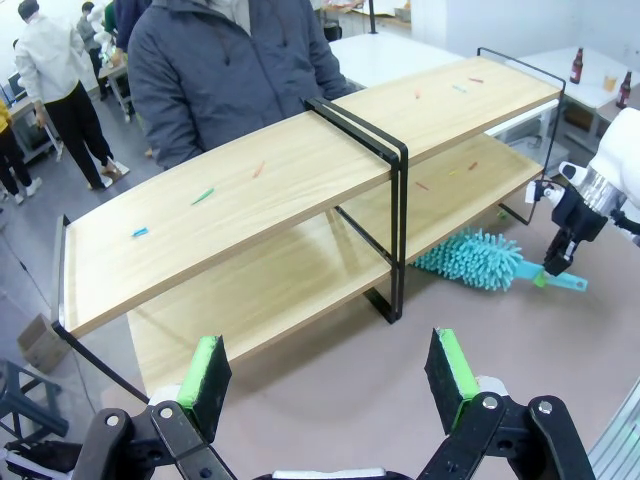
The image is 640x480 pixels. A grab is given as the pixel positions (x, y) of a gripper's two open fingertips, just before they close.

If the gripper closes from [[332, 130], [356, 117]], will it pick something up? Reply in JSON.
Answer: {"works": true}

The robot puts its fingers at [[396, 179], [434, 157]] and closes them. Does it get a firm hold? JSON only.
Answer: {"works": false, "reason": "misses"}

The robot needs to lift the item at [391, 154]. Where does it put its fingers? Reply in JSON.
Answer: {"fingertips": [[331, 140], [373, 119]]}

